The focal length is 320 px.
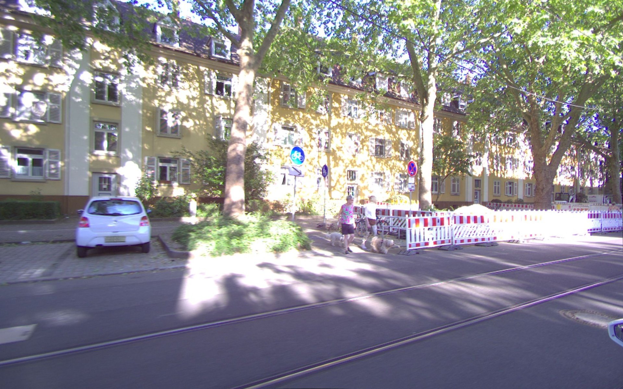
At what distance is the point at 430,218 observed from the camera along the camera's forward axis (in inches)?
390

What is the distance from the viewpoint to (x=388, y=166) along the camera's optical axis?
29235 millimetres

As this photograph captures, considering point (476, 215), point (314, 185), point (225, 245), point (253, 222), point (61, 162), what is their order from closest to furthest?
point (225, 245) < point (253, 222) < point (476, 215) < point (61, 162) < point (314, 185)

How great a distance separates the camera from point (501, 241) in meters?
11.4

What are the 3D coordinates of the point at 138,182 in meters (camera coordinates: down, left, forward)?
(-0.80, 10.60, 19.33)

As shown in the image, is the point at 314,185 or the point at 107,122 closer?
the point at 107,122

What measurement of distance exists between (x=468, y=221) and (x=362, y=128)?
17931 mm

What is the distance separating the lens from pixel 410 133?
1207 inches

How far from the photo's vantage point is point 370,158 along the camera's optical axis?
28.1 metres

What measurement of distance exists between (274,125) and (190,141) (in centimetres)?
593

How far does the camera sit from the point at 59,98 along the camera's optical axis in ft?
57.0

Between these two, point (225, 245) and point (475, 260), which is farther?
point (225, 245)

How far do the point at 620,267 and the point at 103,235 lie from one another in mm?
12042

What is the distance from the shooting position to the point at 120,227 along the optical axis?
799 centimetres

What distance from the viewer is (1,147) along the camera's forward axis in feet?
53.0

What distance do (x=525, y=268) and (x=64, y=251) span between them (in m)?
10.8

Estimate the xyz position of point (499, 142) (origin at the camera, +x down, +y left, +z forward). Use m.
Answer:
(-6.33, -22.46, 38.56)

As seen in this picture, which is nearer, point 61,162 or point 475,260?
point 475,260

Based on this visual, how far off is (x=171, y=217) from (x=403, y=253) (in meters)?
12.8

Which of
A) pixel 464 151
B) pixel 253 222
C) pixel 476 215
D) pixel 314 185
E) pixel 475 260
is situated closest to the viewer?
pixel 475 260

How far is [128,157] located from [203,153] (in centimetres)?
439

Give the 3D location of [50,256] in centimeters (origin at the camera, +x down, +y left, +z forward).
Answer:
(135, 622, 754)

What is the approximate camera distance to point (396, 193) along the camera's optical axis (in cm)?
2652
